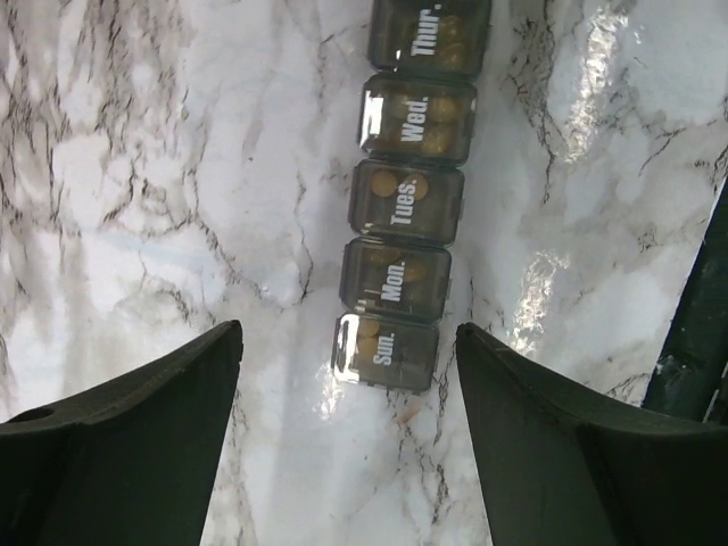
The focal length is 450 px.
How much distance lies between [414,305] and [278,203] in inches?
2.89

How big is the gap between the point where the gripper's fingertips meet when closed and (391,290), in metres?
0.026

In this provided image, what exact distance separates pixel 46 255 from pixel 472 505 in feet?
0.757

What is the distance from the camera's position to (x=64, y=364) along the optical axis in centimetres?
21.9

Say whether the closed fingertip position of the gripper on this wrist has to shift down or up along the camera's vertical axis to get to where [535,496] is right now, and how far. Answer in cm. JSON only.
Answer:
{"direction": "down", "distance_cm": 2.2}

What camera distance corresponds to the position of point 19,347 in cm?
22.1

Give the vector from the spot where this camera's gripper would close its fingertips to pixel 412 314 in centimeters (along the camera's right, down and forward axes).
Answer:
(2.3, -0.5, 1.6)

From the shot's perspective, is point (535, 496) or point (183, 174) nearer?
point (535, 496)

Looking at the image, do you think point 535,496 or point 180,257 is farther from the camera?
point 180,257

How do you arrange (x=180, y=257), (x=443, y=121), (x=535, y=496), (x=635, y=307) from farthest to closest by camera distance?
(x=180, y=257) → (x=635, y=307) → (x=443, y=121) → (x=535, y=496)

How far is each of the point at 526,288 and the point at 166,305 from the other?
15.9cm

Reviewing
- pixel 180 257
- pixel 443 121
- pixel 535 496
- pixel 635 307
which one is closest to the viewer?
pixel 535 496

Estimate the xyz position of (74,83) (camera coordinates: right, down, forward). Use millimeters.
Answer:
(-128, -85, 193)

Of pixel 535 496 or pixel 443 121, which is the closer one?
pixel 535 496

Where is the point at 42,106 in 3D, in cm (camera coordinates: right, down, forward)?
(-14.5, -7.7, 19.7)

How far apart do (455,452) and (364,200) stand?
0.118 m

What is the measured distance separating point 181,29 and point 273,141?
0.196 feet

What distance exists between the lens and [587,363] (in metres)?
0.181

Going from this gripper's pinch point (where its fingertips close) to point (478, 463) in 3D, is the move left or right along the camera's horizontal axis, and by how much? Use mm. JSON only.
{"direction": "right", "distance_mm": 38}

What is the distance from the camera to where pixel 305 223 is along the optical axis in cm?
18.9

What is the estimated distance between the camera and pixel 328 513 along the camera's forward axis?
21.1 centimetres

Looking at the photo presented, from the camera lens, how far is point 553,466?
75 mm

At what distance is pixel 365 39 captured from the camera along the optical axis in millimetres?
172

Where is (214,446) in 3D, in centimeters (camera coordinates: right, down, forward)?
(-4.4, 4.8, 12.6)

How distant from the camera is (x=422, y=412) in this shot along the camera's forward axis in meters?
0.195

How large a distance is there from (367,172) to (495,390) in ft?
0.291

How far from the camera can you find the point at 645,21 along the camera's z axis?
0.157 metres
